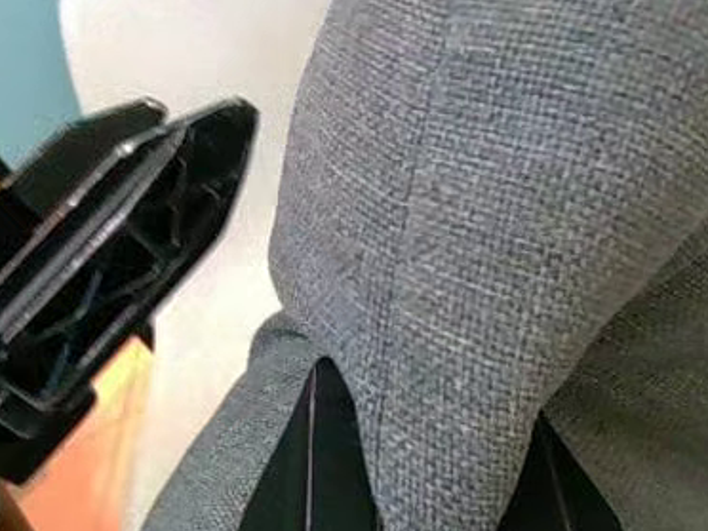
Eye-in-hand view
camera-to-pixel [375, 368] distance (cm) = 7
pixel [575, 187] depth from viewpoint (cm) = 6
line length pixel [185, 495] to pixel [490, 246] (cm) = 6
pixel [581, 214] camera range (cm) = 6
